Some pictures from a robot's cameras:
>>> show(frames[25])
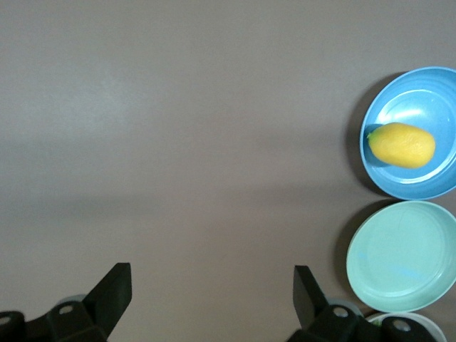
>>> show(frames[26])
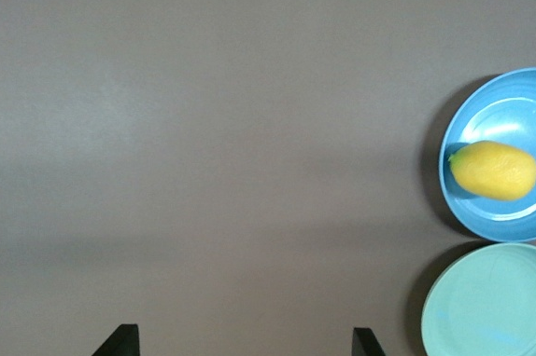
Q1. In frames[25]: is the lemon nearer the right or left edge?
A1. right

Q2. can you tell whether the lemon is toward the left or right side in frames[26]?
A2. right

